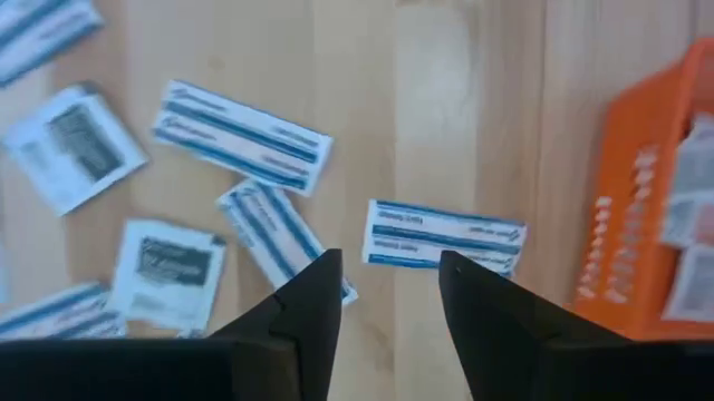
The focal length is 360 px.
Could you estimate how far the point at x=437, y=55 is from the camera? Roughly is fine. Tell me briefly.
Approximately 18 cm.
Tell me the distance between the camera and the point at x=316, y=355. Roughly is fine. Answer in a sentence.
That's 7 cm.
How far away does the point at x=227, y=240 sit from the point where this was shot? Roughly is fine. Tell me briefly.
Close to 19 cm.
Camera distance of the point at x=321, y=383? Roughly is fine. Tell me briefly.
8 cm.
Camera-to-point at x=109, y=280 range? Roughly is fine. Tell me briefly.
About 19 cm.
